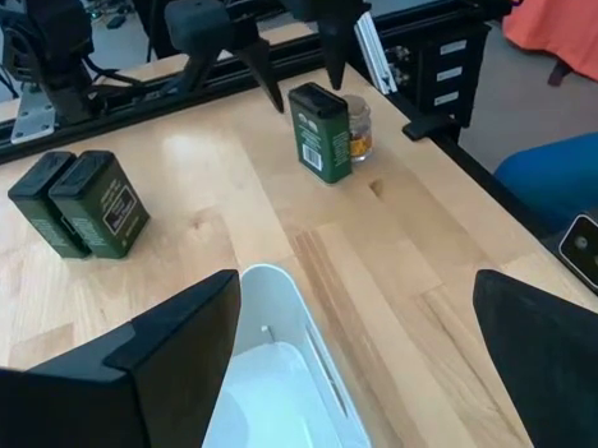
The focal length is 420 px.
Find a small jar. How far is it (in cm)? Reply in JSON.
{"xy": [360, 143], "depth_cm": 41.5}
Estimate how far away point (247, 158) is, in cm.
45.5
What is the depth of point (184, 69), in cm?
52.3
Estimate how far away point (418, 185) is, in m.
0.395
